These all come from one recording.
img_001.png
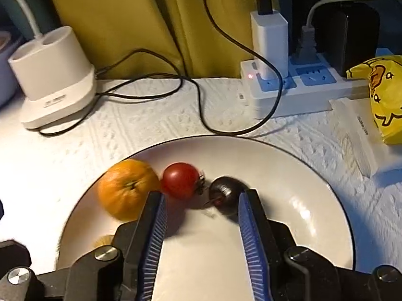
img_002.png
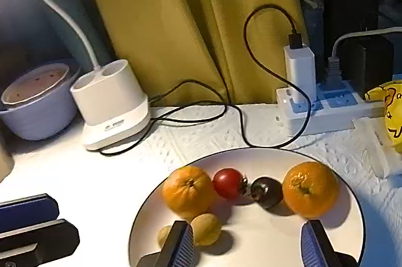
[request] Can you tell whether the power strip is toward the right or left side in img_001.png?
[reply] right
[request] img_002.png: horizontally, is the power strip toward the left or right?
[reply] right
